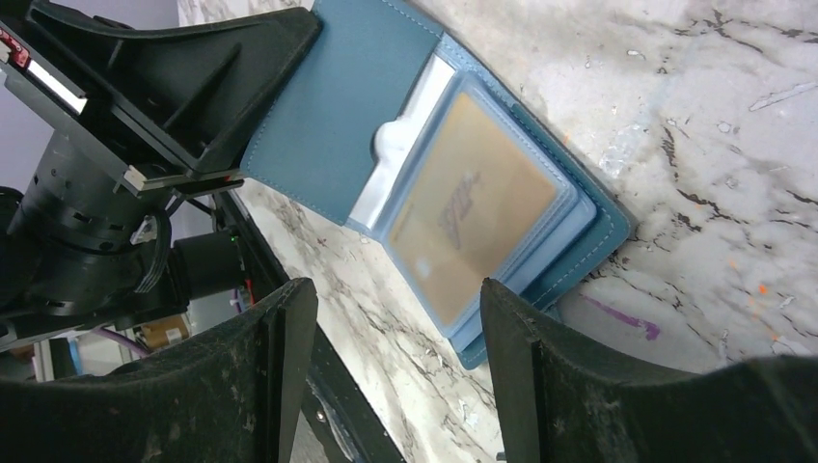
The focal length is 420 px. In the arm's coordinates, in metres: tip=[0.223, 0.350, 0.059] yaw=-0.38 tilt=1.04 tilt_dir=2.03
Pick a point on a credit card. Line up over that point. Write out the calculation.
Credit card: at (473, 206)
Going straight down, the gripper lands at: (474, 263)
Gap right in the image ≈ -0.001 m
Gap up in the image ≈ 0.023 m
Image right, in the arm's axes = (cos(yaw), sin(yaw)) = (cos(-0.38), sin(-0.38)) = (0.929, -0.371)
Image up, in the arm's axes = (-sin(yaw), cos(yaw)) = (0.371, 0.929)
Move = gap right × image right + gap up × image up = -0.001 × (0.929, -0.371) + 0.023 × (0.371, 0.929) = (0.008, 0.022) m
Target = tip + move = (0.223, 0.350) + (0.008, 0.022) = (0.231, 0.372) m
Distance to move = √(0.008² + 0.022²) = 0.023 m
Lined up to begin with (within 0.02 m)? 0.023 ≥ 0.02, so no
